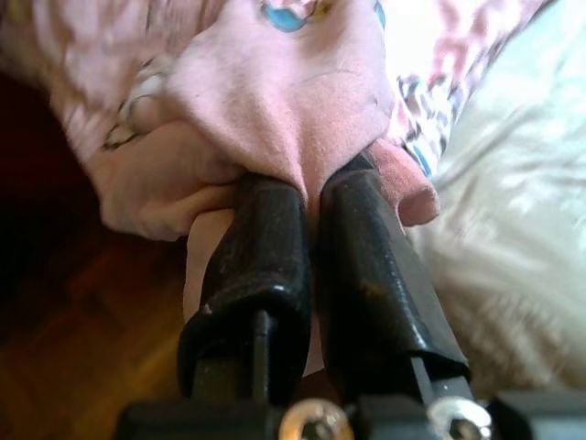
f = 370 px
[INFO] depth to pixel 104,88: 47.9 cm
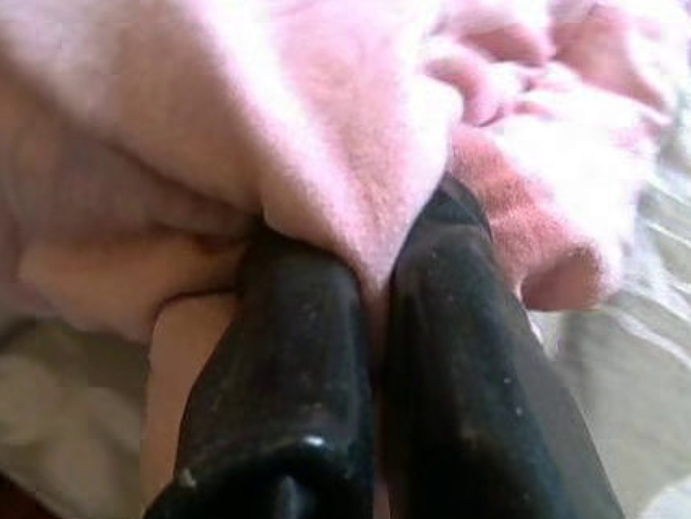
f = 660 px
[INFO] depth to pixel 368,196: 7.0 cm
